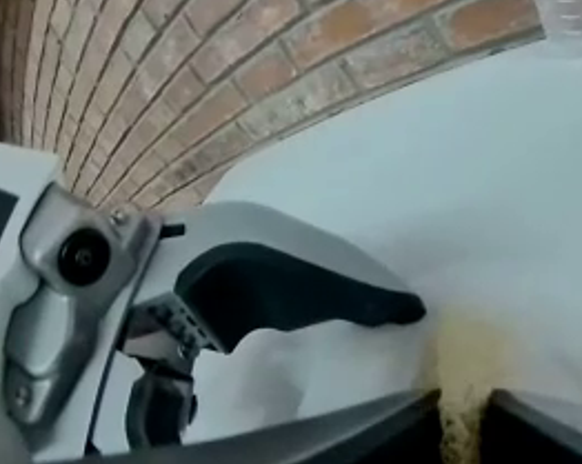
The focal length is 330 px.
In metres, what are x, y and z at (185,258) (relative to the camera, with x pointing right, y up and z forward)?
(-0.039, -0.010, 0.137)

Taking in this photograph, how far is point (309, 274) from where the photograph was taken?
0.14 m

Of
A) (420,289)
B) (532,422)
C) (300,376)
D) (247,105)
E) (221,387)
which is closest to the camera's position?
(532,422)

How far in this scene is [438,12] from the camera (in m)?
0.28

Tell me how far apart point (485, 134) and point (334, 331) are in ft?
0.55

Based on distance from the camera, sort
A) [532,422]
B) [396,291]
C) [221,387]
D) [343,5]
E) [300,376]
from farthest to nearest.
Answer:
[343,5] > [221,387] > [300,376] > [396,291] > [532,422]

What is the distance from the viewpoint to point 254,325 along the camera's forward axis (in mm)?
170

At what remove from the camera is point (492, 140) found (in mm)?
193

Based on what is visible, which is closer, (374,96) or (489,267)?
(489,267)

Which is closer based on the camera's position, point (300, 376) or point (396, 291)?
point (396, 291)

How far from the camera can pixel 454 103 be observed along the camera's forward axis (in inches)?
10.38

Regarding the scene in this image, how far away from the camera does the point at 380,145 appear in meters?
0.30

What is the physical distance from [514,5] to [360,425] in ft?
1.17

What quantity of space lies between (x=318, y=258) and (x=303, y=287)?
0.01m

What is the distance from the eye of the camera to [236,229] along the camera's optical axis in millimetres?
143

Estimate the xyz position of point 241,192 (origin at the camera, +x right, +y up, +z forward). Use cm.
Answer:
(-7.2, 5.6, 52.1)

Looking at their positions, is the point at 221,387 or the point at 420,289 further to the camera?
the point at 221,387

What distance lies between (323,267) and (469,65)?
30.1cm

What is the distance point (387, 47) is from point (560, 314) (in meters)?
0.35

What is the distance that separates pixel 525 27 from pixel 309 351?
343 millimetres

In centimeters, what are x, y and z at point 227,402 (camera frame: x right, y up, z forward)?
(-4.8, -10.9, 22.6)

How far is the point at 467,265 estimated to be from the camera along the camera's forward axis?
146 mm

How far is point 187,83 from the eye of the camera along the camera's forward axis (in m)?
0.58
